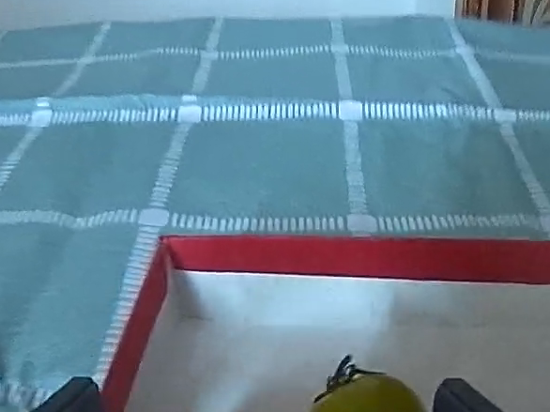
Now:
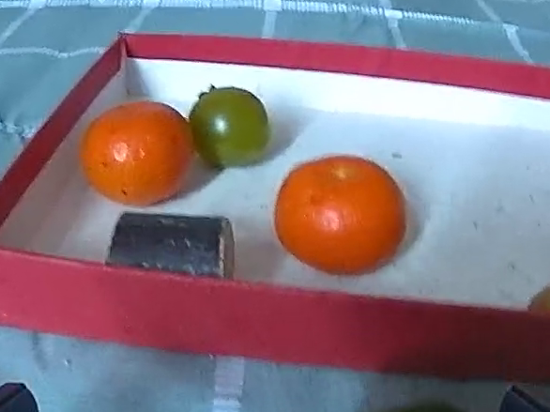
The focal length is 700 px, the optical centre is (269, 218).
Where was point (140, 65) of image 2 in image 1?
[197, 280]
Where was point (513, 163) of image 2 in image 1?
out of view
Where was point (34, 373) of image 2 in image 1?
out of view
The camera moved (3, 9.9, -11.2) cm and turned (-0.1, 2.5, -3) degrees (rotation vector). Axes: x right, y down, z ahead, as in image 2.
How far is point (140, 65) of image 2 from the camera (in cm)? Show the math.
Same point in image 1: (197, 280)
Lens distortion: small
Without the rotation = (197, 280) rotated by (0.1, -2.5, 3) degrees = (163, 274)
Shift in y = 274 − 65 = 209 px
Pixels from centre = 274 − 218 = 56 px
Depth = (focal length × move down − pixels from centre × move ahead) / shift = (700 × 9.9 − 56 × (-11.2)) / 209 = (6930 − (-627.2)) / 209 = 7557.2 / 209 = 36.2 cm
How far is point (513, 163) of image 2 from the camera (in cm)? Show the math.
Same point in image 1: out of view, so can't triangulate
Depth ≈ 32.0 cm
